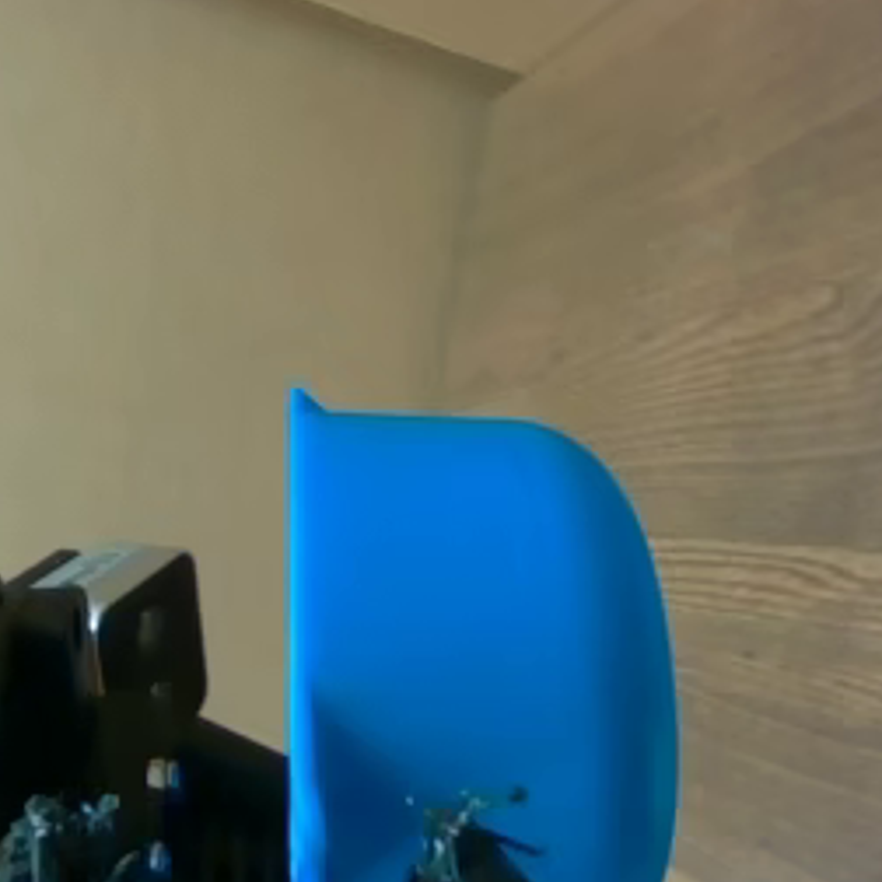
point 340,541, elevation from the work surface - 0.311 m
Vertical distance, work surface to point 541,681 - 0.288 m
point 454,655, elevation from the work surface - 0.298 m
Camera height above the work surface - 0.353 m
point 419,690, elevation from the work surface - 0.302 m
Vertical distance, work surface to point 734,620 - 0.000 m
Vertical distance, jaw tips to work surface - 0.322 m
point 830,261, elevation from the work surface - 0.000 m
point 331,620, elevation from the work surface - 0.312 m
